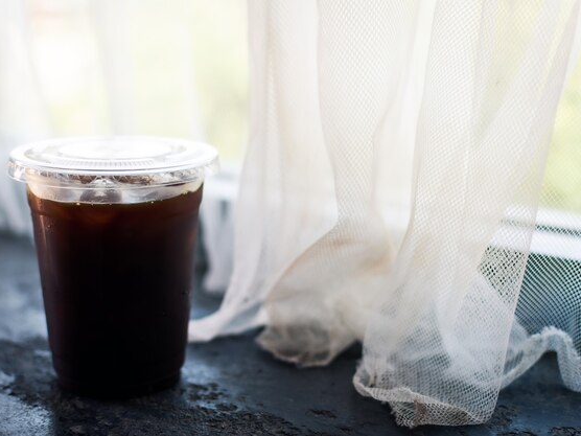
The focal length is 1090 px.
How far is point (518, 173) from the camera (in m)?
0.491
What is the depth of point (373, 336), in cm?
53.6
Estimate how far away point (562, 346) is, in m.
0.529
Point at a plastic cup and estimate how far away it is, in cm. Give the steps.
Position in the image: (115, 254)
Edges: (111, 139), (119, 394)
Size in the image = sqrt((119 - 111)^2 + (394 - 139)^2) = 255 px
True size: about 12.2 cm
Distance = focal length * true size / size in the image = 1090 * 12.2 / 255 = 52.1 cm
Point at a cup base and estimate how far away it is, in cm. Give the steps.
Position in the image: (116, 389)
Edges: (63, 389), (178, 382)
Size in the image = sqrt((178 - 63)^2 + (389 - 382)^2) = 115 px
True size: about 5.7 cm
Distance = focal length * true size / size in the image = 1090 * 5.7 / 115 = 54.0 cm
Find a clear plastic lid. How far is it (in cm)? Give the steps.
Position in the image: (111, 161)
Edges: (8, 163), (215, 159)
Size in the image = sqrt((215 - 8)^2 + (163 - 159)^2) = 207 px
True size: about 9.8 cm
Distance = focal length * true size / size in the image = 1090 * 9.8 / 207 = 51.6 cm
